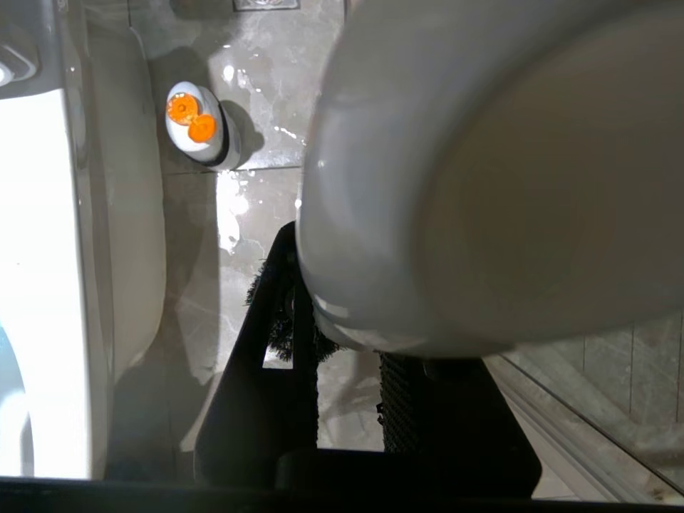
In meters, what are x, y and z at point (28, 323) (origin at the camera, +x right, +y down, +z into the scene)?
(-0.228, 0.049, 0.314)

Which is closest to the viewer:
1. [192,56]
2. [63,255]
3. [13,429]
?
[63,255]

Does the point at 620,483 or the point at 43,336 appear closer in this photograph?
the point at 43,336

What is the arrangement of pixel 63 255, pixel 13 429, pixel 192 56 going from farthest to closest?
pixel 192 56 > pixel 13 429 > pixel 63 255

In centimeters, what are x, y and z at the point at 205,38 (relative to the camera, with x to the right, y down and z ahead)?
(-21.2, -33.7, 69.2)

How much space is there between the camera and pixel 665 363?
820 millimetres

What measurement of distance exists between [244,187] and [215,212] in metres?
0.063

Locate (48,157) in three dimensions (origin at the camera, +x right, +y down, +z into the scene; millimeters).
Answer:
(-201, -68, 298)

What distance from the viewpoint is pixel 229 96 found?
0.708 metres

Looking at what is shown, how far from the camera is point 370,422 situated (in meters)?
0.791

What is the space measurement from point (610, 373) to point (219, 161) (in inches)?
28.37

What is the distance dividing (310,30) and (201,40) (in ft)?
0.550

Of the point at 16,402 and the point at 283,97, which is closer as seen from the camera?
the point at 16,402

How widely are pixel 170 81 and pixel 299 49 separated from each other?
206mm

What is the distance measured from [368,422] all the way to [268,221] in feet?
1.241

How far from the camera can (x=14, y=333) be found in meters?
0.313

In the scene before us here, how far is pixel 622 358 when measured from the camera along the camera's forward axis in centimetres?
81.3

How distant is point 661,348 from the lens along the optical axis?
2.685ft

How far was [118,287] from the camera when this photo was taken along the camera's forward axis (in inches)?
20.17

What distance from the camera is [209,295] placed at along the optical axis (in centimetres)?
74.8

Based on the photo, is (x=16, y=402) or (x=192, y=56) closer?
(x=16, y=402)

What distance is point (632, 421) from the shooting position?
82.0 centimetres

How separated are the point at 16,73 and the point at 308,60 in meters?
0.513
